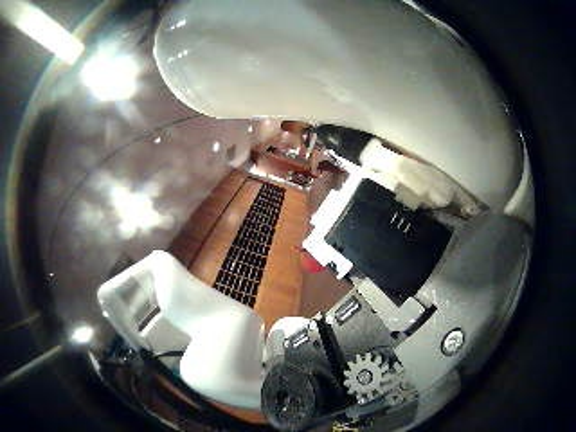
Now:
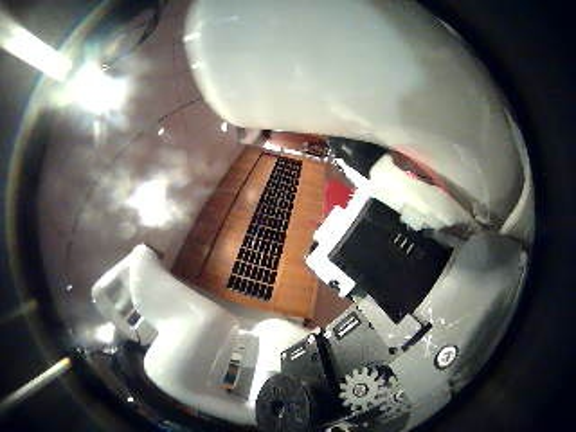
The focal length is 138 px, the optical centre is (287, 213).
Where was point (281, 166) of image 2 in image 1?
[265, 191]
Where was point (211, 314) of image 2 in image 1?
[245, 311]
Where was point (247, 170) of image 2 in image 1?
[233, 191]
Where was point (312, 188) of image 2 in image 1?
[294, 214]
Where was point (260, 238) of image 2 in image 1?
[239, 261]
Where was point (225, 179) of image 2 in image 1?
[212, 196]
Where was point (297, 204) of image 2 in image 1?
[279, 229]
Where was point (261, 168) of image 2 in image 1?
[247, 191]
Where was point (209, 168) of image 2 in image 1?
[199, 182]
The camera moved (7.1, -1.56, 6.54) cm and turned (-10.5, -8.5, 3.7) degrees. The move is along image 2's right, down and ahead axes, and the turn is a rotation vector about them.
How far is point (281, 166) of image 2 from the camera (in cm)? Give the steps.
Match in image 1: (265, 191)
Lens distortion: small
Corrected for the turn = (265, 191) rotated by (10.5, 8.5, -3.7) degrees = (283, 165)
Shift in x = 283 - 281 = 2 px, too small to triangulate
Estimated depth: about 406.2 cm
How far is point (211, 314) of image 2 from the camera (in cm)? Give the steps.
Match in image 1: (245, 311)
Lens distortion: too large to triangulate
Estimated depth: about 13.5 cm
